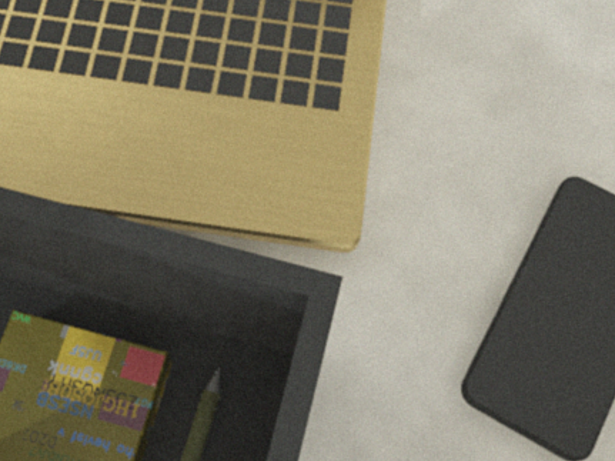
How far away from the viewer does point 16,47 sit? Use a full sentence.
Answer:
The z-distance from the camera to point 16,47 is 49.1 centimetres.
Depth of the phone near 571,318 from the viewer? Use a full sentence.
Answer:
The estimated depth of the phone near 571,318 from the camera is 46.3 centimetres.
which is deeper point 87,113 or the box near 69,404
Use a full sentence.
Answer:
Measured from the camera, the farther of point 87,113 and the box near 69,404 is point 87,113.
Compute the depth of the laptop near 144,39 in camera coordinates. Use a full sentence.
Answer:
The estimated depth of the laptop near 144,39 from the camera is 49.8 centimetres.
